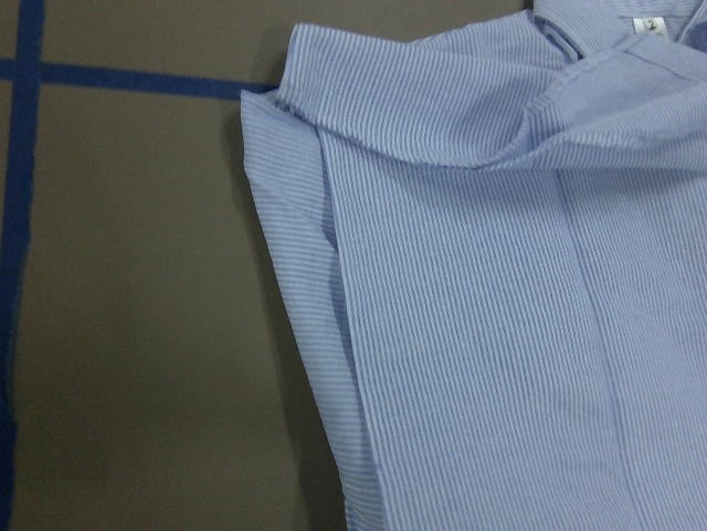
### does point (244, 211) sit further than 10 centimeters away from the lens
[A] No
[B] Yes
B

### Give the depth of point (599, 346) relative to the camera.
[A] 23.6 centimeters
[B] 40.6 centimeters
A

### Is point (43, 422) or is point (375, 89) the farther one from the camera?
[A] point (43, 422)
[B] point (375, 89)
B

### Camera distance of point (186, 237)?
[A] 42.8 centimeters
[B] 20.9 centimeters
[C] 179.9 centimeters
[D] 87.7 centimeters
B

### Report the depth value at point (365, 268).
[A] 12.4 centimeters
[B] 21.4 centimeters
B

